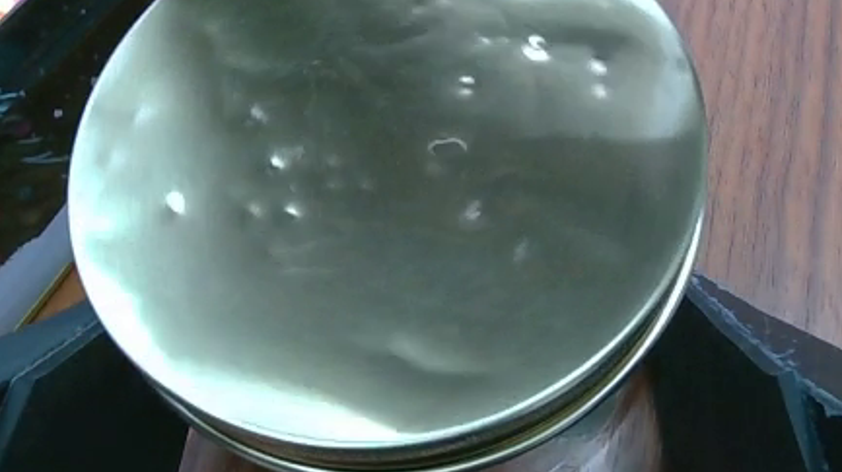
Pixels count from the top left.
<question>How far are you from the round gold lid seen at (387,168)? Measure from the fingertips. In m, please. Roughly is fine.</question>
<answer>0.06</answer>
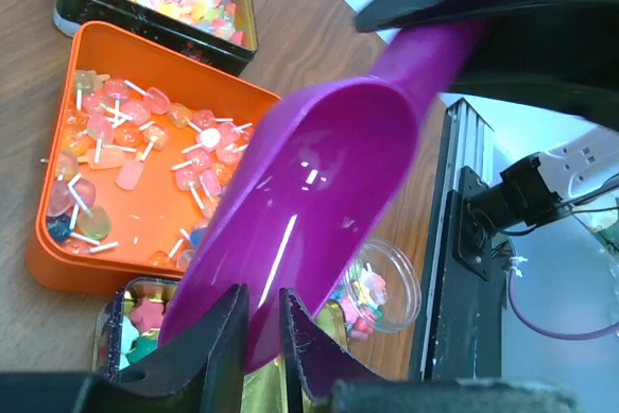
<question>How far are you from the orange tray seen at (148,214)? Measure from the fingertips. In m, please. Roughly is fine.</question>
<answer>0.20</answer>
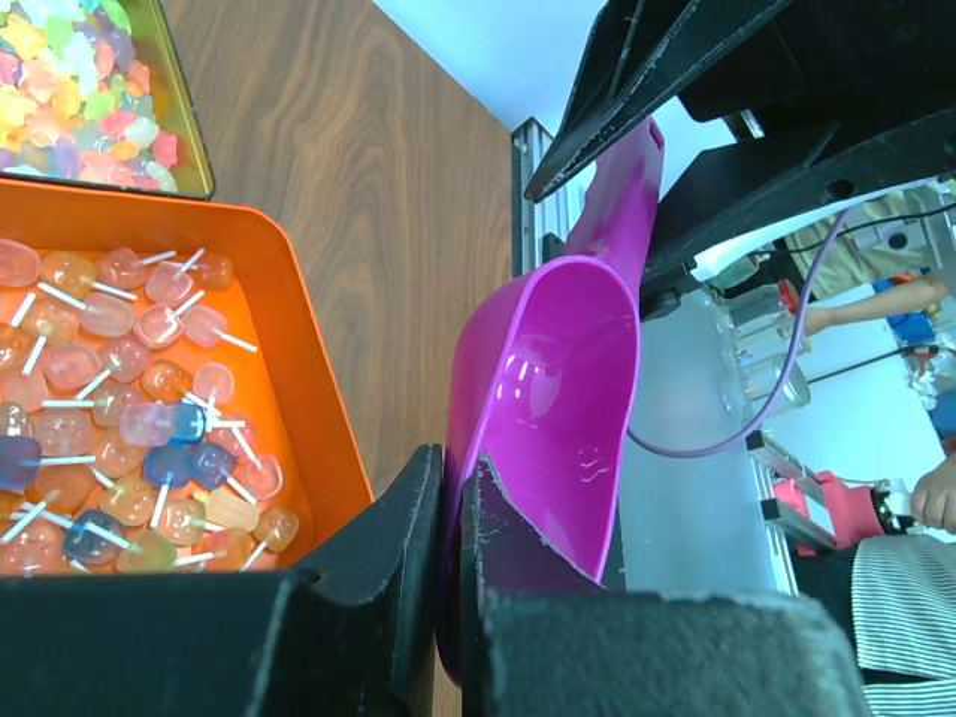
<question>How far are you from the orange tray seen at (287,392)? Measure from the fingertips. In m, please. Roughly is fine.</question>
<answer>0.21</answer>
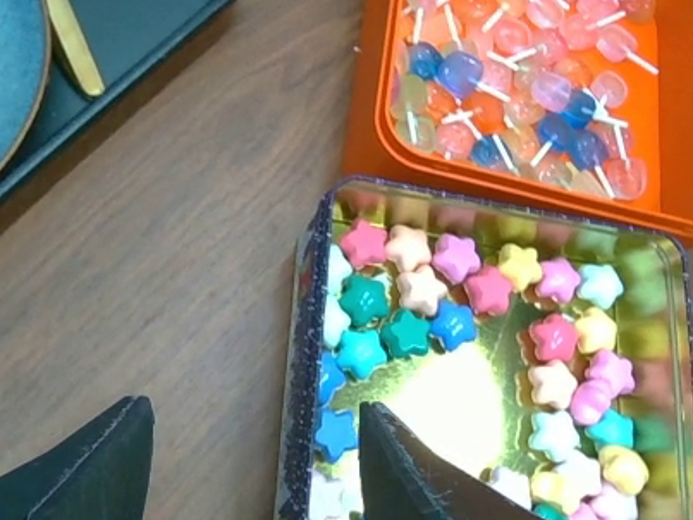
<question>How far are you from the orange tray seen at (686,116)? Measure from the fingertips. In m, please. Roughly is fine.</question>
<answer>0.33</answer>
